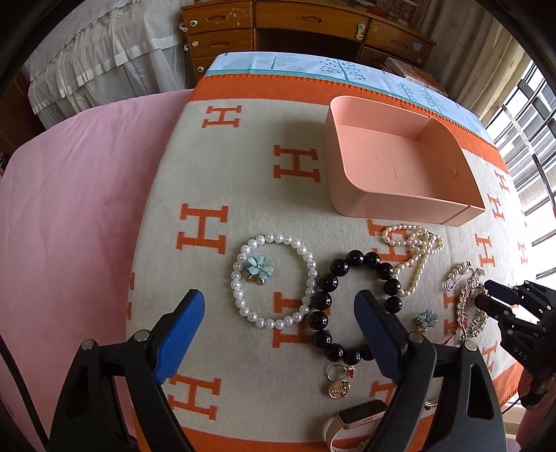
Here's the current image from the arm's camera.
Operator: At what distance from the camera does the surface at column 209, row 281 appear?
Robot: Approximately 6.5 inches.
Operator: What's the depth of the surface at column 231, row 241 in this frame?
Robot: Approximately 7.0 inches.
Operator: Is the separation between the surface at column 284, row 202 and the camera under 4.6 inches?
Robot: No.
Operator: How far is the surface at column 231, row 241 from the surface at column 239, row 305?
Robot: Approximately 2.1 inches.
